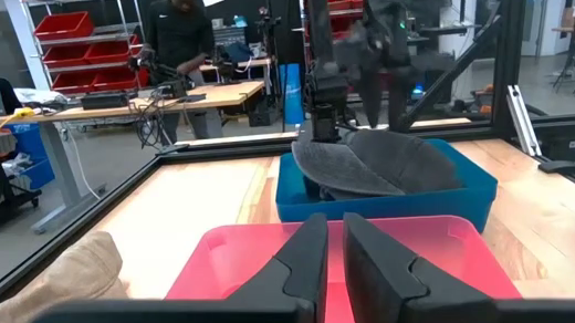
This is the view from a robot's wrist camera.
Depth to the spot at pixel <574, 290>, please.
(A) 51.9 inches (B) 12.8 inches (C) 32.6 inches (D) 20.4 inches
(B)
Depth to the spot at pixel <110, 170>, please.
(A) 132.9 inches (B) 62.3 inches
(A)
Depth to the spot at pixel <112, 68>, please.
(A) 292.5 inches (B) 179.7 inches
(B)
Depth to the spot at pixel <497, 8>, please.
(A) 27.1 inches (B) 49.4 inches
(A)
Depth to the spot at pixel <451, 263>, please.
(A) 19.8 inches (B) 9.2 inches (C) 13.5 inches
(C)
